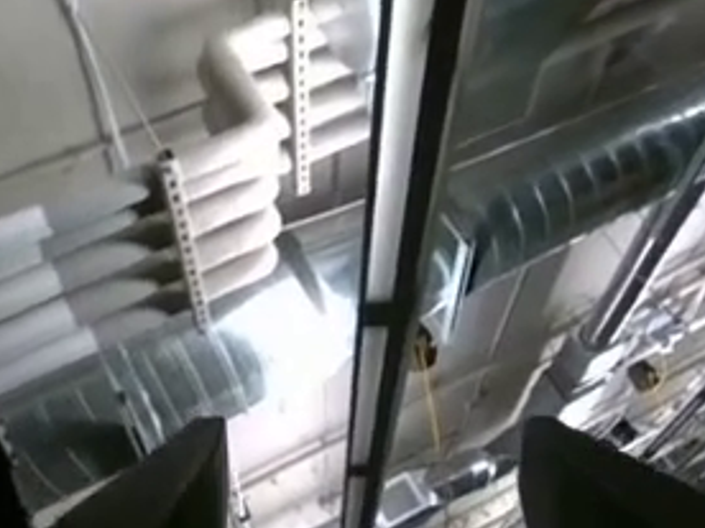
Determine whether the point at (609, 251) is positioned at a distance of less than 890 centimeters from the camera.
yes

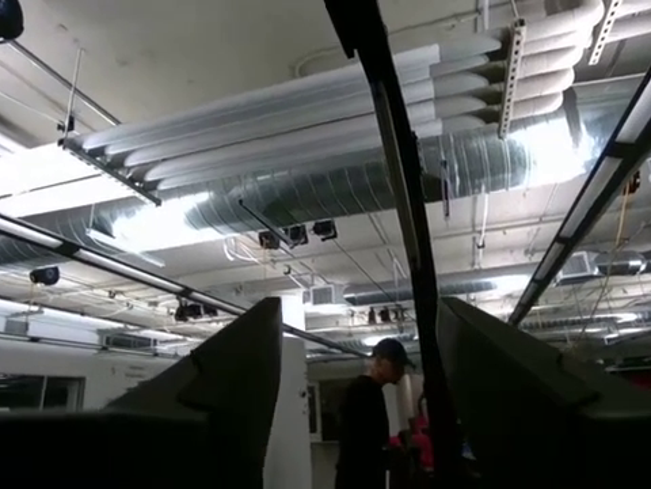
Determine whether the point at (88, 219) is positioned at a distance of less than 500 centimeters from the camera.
yes

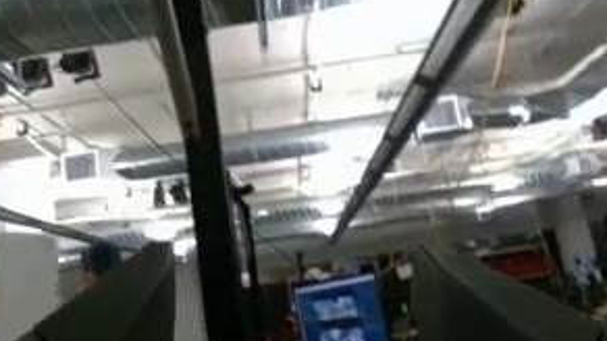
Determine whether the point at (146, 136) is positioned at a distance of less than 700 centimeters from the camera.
yes

